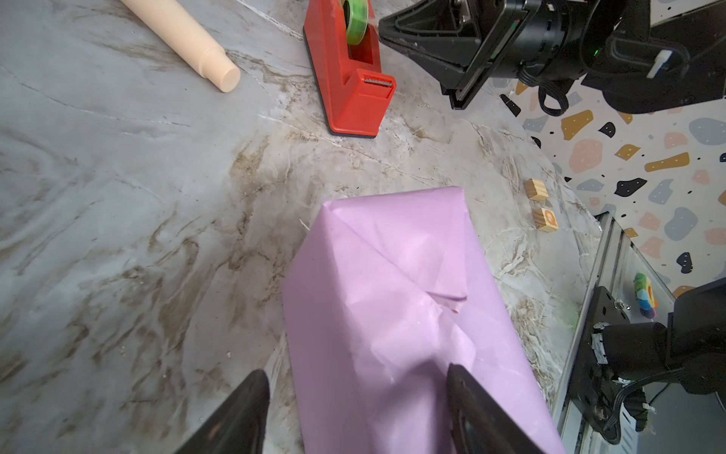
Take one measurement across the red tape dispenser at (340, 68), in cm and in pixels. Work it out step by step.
Real span ≈ 7.3 cm
Edge pixels: (315, 75), (379, 58)
Apparent span = √((379 - 315)² + (75 - 58)²) = 66 px
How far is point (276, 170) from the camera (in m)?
0.240
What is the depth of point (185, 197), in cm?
19.8
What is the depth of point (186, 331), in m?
0.171
